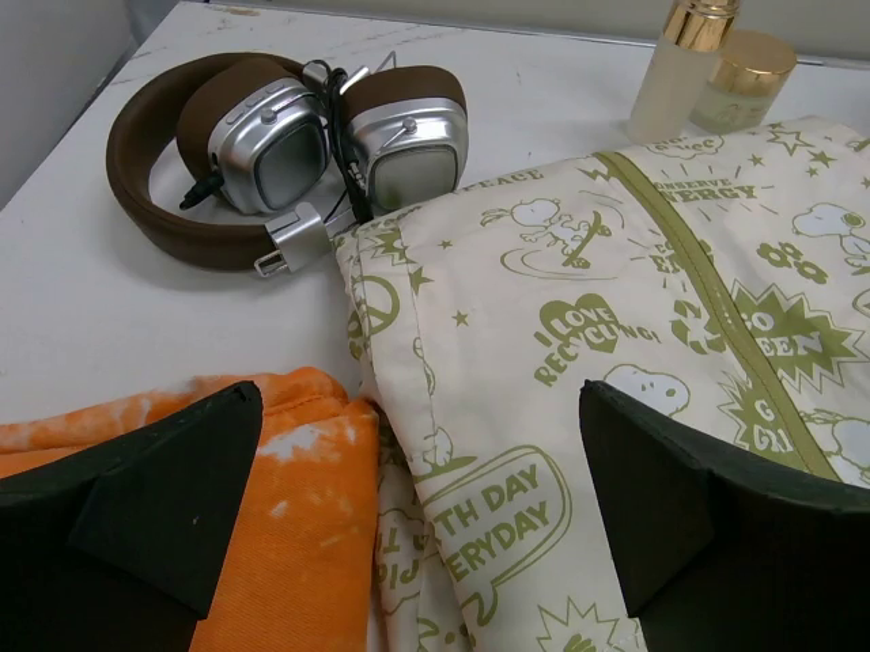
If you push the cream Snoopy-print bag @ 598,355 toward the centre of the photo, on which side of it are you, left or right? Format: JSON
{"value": "right"}
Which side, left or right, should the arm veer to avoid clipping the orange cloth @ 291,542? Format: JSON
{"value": "right"}
